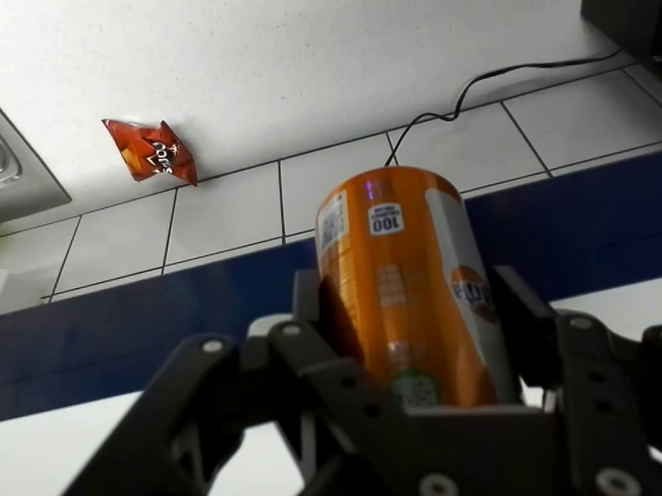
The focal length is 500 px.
How big is the depth gap between the surface at (138, 61) and the can at (392, 261)? Measure in centimetres. Tell me briefly.

Around 61.9 centimeters, I think.

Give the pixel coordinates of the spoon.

I don't see the spoon anywhere in the frame.

Camera distance of the surface at (445, 155)? Measure in centimetres. Tell me briefly.

I'd say 83.2 centimeters.

Find out if the surface at (580, 444) is farther than 10 centimeters from the camera

no

